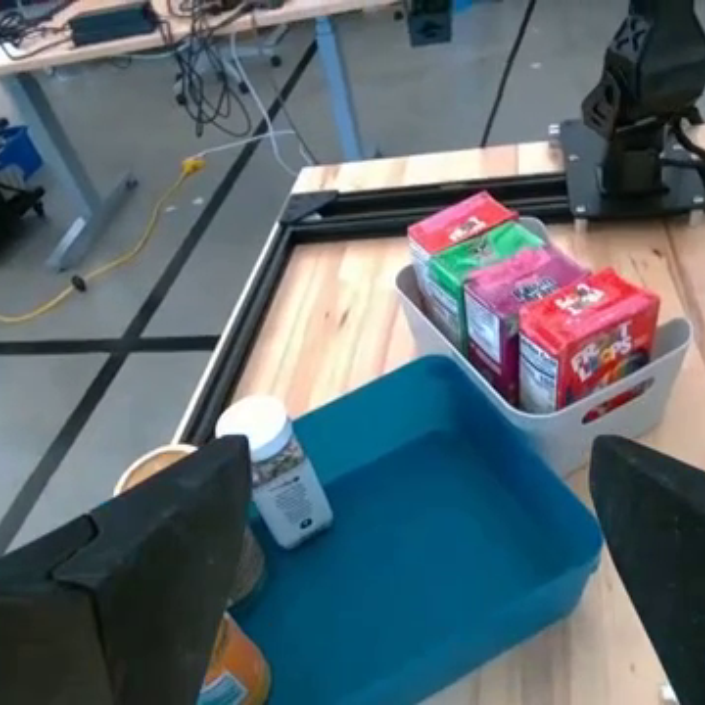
To point right at the white-capped jar, I need to shift 60 mm to the left and 166 mm down.
In the pointing direction, the distance still to close between the jaws and the white-capped jar is 253 mm.
Ignoring sideways offset, the tray at (x=451, y=561) is ahead of the fingertips along the approach axis by 245 mm.
The sideways and vertical offset from the gripper's axis to the tray at (x=451, y=561) is 43 mm to the right and 208 mm down.
